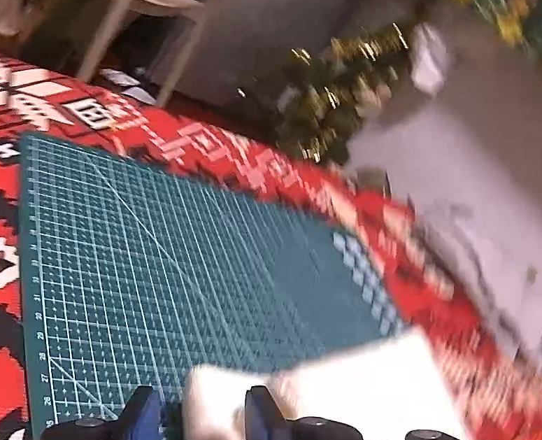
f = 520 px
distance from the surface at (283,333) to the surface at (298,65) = 1.5 meters
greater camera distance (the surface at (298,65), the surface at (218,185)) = The surface at (298,65)
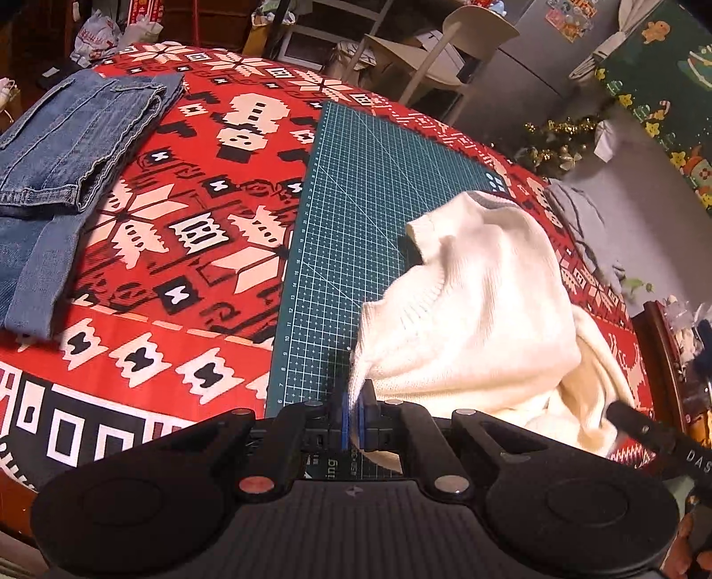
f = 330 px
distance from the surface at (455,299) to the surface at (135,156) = 0.3 meters
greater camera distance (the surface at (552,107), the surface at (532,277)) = The surface at (552,107)
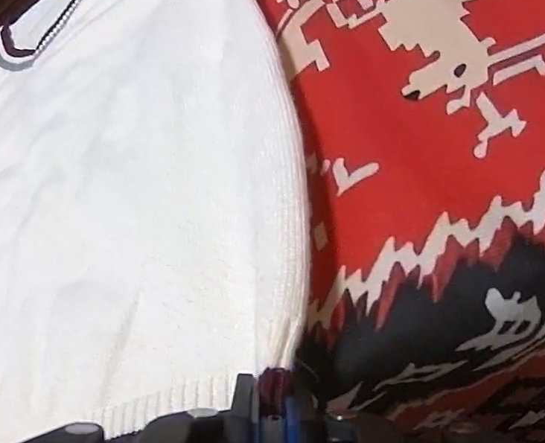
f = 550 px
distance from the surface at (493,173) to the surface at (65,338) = 0.2 meters
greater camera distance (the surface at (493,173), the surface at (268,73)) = The surface at (268,73)
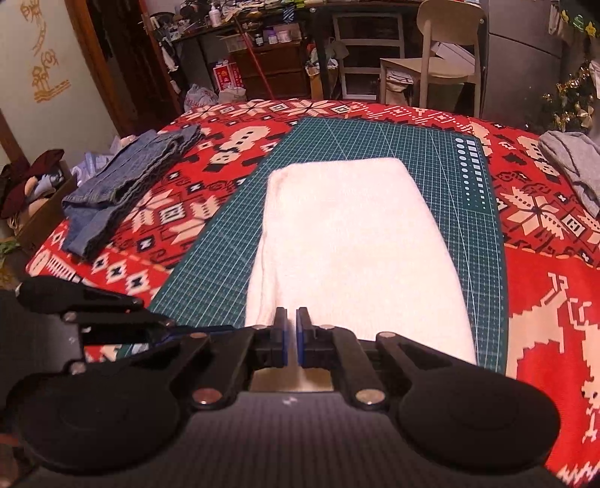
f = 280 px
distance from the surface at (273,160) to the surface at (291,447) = 0.4 meters
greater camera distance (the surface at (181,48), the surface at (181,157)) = The surface at (181,48)
